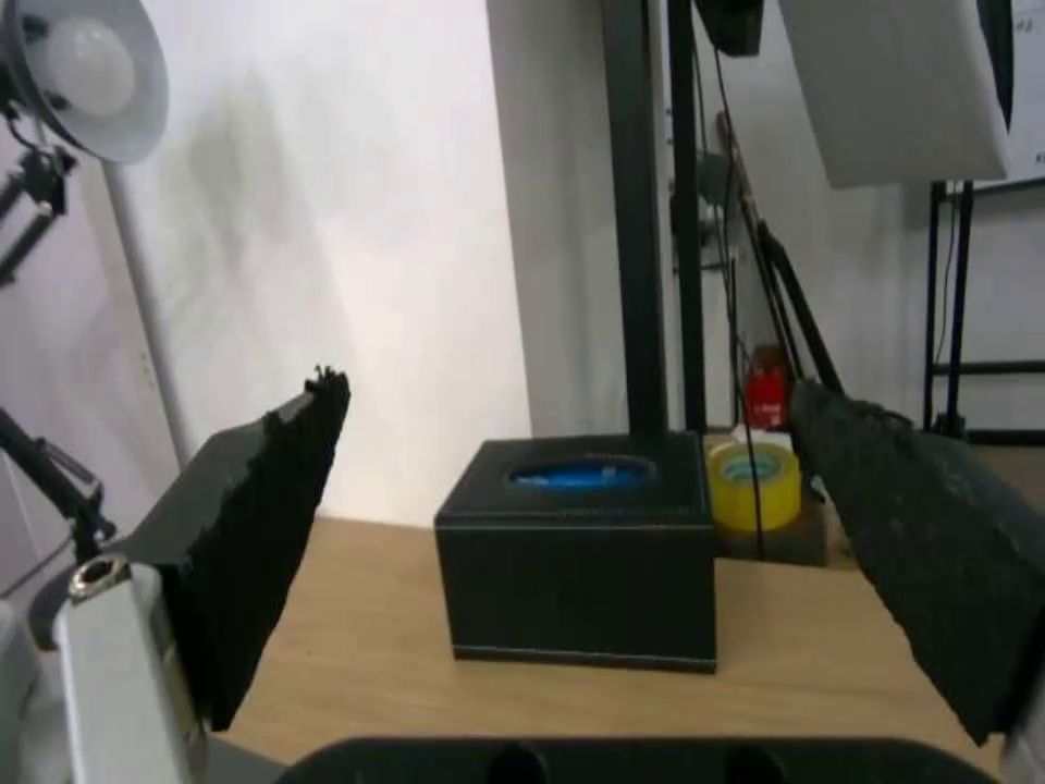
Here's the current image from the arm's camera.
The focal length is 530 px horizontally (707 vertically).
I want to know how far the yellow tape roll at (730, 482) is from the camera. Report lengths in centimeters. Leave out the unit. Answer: 73.0
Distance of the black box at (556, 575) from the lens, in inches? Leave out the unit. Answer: 15.1
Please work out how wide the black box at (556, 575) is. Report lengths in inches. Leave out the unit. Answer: 7.7
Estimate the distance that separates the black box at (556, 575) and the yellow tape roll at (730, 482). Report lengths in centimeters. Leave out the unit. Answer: 43.5
